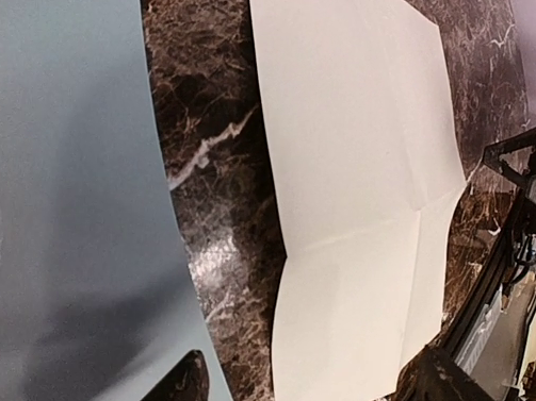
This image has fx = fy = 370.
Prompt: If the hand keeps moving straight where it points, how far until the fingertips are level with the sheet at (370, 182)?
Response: 10.4 centimetres

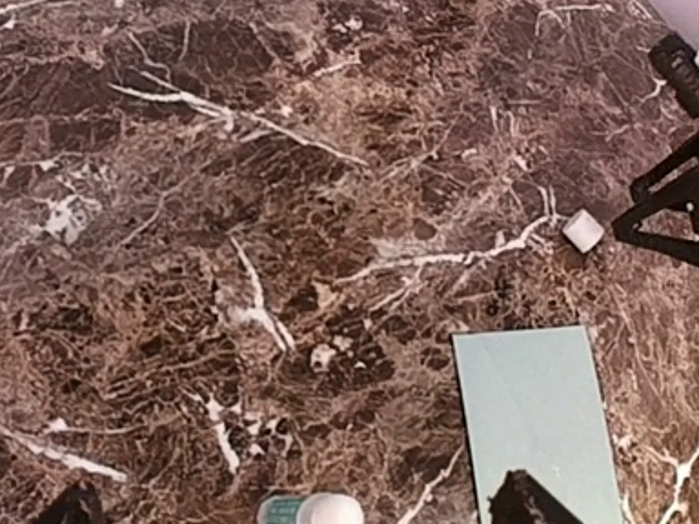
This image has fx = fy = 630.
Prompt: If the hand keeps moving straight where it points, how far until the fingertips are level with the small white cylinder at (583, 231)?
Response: 30.2 centimetres

